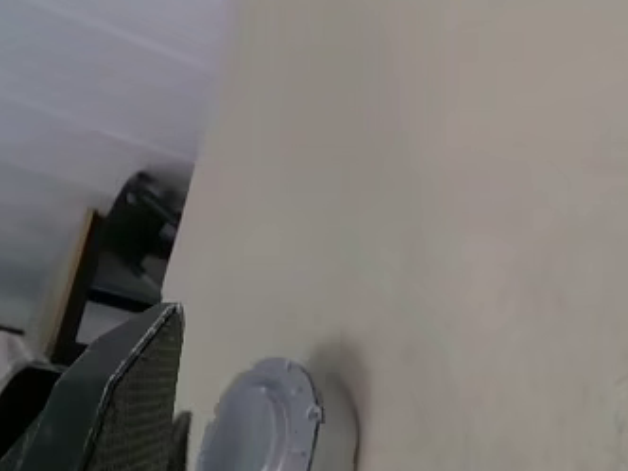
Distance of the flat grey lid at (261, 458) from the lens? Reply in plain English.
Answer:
Its depth is about 308 mm.
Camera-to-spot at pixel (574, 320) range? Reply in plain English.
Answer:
222 mm or so.
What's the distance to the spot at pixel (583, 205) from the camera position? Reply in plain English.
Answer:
The depth is 233 mm.
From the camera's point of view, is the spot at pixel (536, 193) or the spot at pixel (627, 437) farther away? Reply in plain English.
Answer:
Probably the spot at pixel (536, 193).
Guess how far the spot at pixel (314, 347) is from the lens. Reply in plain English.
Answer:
The depth is 374 mm.
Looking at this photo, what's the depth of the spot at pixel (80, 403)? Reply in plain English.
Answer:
About 78 mm from the camera.
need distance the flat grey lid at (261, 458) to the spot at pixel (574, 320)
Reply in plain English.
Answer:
I'd say 147 mm.
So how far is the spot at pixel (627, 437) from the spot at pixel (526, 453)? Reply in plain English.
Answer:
Close to 38 mm.
